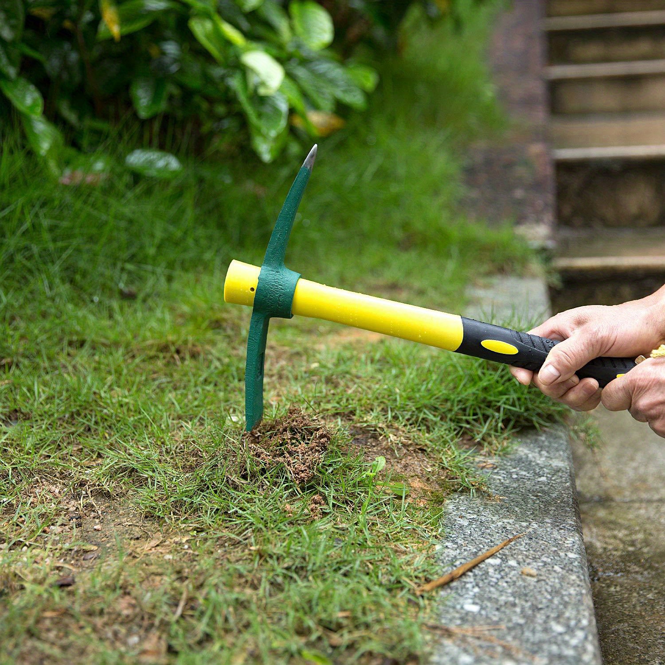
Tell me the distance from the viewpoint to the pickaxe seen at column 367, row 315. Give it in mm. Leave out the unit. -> 1010
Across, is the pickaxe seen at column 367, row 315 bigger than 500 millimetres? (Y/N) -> N
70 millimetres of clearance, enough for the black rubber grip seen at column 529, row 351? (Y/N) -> Y
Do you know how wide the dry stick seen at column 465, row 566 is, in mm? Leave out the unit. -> 6
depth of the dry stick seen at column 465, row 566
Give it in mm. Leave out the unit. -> 914
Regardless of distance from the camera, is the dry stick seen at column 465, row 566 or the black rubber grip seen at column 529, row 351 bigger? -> black rubber grip
